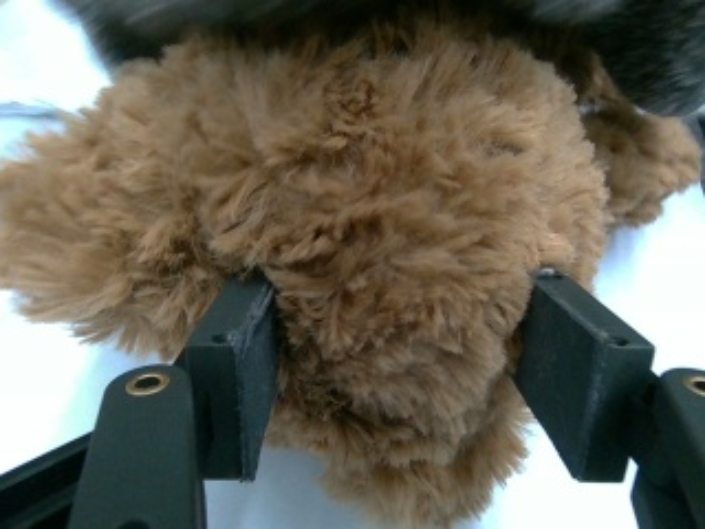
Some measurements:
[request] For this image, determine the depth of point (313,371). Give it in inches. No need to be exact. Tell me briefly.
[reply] The distance between the lens and point (313,371) is 4 inches.
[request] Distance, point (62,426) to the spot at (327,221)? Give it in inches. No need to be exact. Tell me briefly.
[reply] From point (62,426) to the spot at (327,221) it is 6 inches.
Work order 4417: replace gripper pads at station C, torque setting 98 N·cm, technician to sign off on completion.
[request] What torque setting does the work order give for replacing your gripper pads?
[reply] The work order gives a torque setting of 98 N·cm.
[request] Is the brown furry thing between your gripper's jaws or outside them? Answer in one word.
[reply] Between
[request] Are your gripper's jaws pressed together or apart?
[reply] Apart
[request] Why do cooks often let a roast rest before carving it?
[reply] Resting helps the meat hold on to its juices when it is sliced.
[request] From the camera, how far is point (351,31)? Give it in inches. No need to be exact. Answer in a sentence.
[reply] From the viewpoint of this photo, point (351,31) is 4 inches away.
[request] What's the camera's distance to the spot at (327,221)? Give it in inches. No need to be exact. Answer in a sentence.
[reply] The spot at (327,221) appears at a camera distance of 3 inches.
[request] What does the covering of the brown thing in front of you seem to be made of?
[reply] Fluffy faux fur
